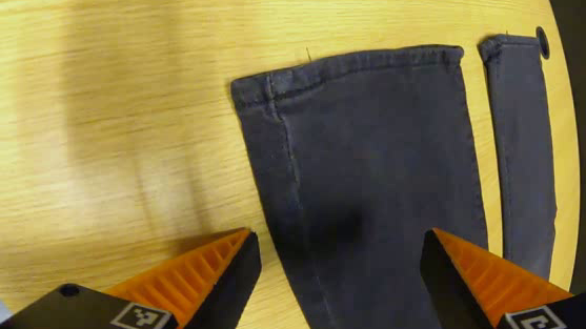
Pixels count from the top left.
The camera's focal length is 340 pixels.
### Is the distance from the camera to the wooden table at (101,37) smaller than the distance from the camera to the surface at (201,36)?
Yes

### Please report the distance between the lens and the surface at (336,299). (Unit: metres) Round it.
0.18m.

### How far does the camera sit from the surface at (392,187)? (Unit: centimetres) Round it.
That's 19cm.

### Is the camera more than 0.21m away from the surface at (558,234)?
Yes

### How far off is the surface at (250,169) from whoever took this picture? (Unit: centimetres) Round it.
About 15cm from the camera.

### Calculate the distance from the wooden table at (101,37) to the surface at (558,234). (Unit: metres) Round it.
I'd say 0.59m.

